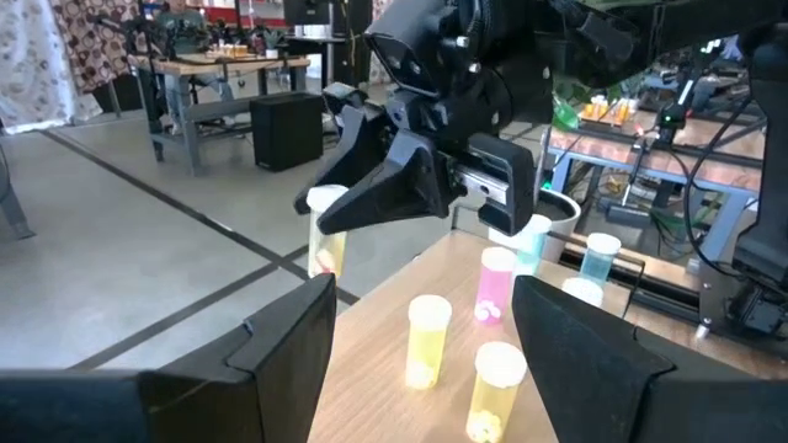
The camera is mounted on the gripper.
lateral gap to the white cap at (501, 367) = 46 millimeters right
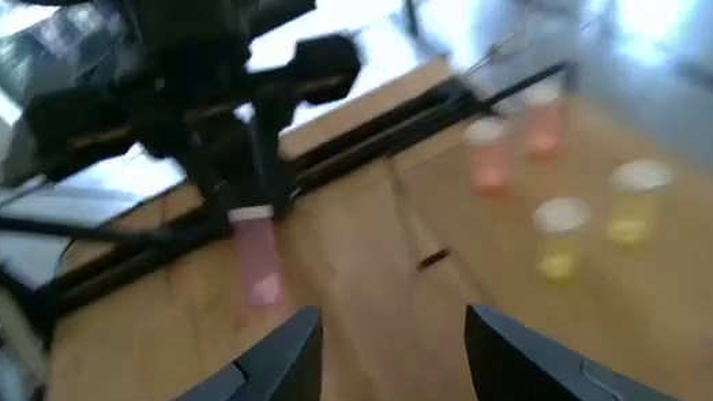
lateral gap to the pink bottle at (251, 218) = 74 millimeters left
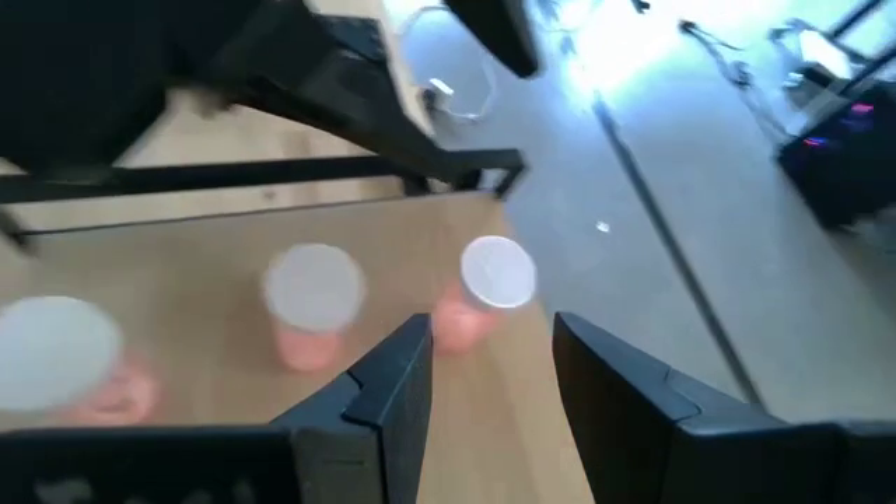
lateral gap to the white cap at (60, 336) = 102 millimeters left
